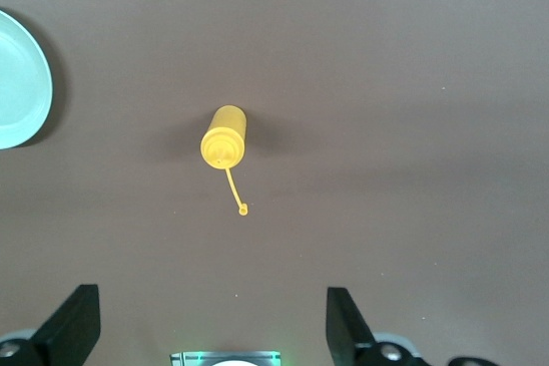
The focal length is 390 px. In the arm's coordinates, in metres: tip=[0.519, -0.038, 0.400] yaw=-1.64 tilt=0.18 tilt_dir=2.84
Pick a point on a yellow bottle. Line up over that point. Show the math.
Yellow bottle: at (222, 141)
Spot straight below the gripper: (239, 138)
Gap right in the picture ~ -0.017 m
Gap up in the picture ~ -0.001 m
Picture right, in the arm's axes = (cos(yaw), sin(yaw)) = (cos(-1.64), sin(-1.64)) = (-0.069, -0.998)
Picture up, in the arm's axes = (-sin(yaw), cos(yaw)) = (0.998, -0.069)
Move = gap right * picture right + gap up * picture up = -0.017 * (-0.069, -0.998) + (-0.001) * (0.998, -0.069) = (0.000, 0.017) m
Goal = tip + move = (0.519, -0.038) + (0.000, 0.017) = (0.519, -0.021) m
Distance to move = sqrt(0.000**2 + 0.017**2) = 0.017 m
Lined up already (within 0.02 m)? 0.017 < 0.02, so yes
